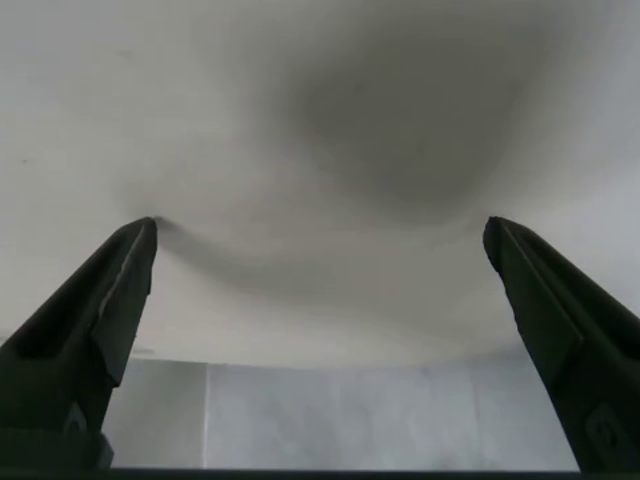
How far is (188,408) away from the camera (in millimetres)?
838

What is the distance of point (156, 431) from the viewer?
77.7cm

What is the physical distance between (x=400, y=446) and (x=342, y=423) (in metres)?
0.112

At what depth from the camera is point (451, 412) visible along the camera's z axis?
668 millimetres

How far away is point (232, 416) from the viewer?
889 millimetres

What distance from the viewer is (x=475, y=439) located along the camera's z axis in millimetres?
643

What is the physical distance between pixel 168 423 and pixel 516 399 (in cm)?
60.0

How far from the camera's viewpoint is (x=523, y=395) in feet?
2.039

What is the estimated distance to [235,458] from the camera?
883 mm

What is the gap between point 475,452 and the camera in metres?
0.639

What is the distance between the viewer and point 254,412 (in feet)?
2.839

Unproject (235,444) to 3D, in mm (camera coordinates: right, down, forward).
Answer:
(-174, 421, 879)

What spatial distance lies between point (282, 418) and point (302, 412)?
0.167ft

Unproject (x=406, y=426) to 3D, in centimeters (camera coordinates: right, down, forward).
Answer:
(13.6, 29.8, 70.3)

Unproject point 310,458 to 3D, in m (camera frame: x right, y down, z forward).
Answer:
(-0.019, 0.399, 0.791)
